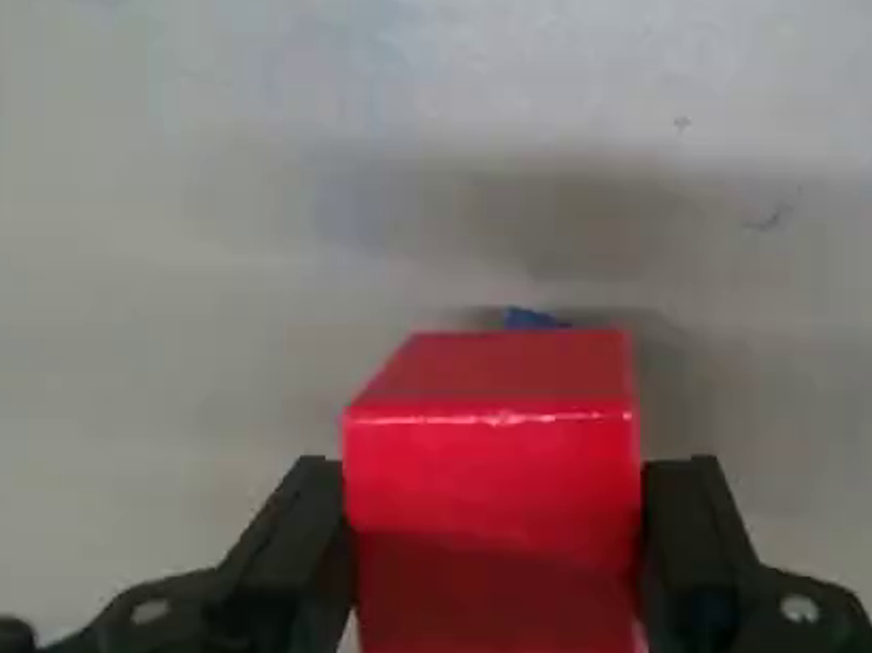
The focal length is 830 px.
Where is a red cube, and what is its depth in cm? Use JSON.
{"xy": [492, 443], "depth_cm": 12.7}
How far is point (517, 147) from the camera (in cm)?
23.0
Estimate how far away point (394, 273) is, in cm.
23.7
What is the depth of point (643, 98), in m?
0.227
